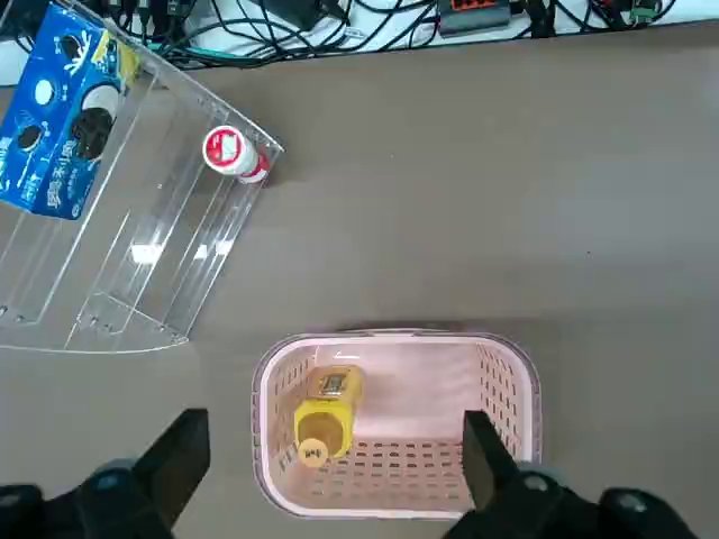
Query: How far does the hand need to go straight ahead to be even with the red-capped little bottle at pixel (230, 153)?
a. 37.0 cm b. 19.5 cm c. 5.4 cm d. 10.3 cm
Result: a
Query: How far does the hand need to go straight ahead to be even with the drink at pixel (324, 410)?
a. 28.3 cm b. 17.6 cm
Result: a
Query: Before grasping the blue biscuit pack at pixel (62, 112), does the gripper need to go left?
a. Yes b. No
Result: a
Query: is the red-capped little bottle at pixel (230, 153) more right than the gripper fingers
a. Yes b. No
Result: b
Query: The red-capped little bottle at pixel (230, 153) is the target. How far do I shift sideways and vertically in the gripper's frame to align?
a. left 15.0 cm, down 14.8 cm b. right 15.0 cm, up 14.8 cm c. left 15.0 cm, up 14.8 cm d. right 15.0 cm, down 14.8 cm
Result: c
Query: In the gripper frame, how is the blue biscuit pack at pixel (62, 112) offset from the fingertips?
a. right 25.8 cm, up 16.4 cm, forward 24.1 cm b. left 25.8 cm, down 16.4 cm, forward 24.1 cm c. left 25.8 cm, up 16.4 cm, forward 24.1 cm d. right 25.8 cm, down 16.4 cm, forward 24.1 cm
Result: c
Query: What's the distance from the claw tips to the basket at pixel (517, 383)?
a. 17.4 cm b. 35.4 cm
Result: b
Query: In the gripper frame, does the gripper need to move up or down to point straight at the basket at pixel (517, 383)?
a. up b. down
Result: b
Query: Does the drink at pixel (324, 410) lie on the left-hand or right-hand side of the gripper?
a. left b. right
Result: a
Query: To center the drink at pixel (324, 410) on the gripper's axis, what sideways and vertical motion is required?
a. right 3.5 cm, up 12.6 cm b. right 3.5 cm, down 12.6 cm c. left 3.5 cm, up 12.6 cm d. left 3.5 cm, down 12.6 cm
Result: d
